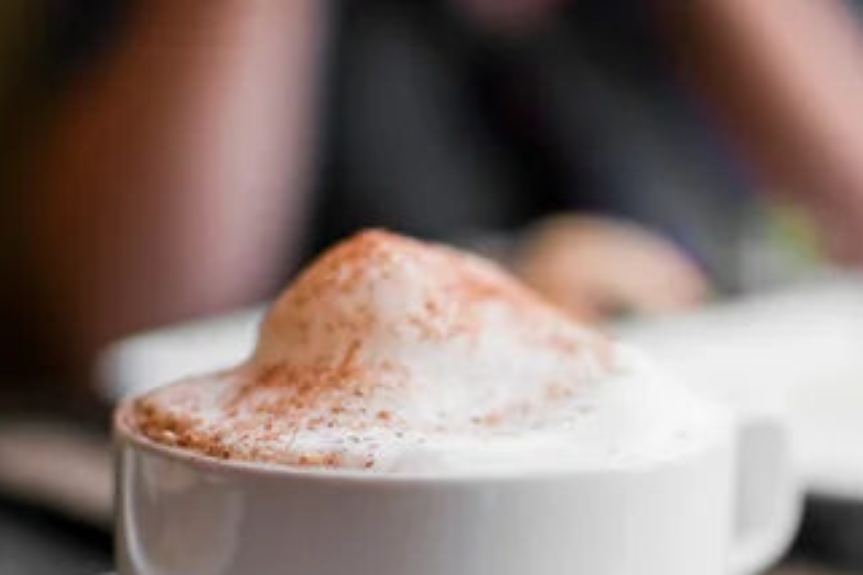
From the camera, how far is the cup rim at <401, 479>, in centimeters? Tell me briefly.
The estimated depth of the cup rim at <401, 479> from the camera is 37.4 cm.

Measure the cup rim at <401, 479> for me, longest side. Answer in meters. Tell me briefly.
The overall length of the cup rim at <401, 479> works out to 0.090 m.

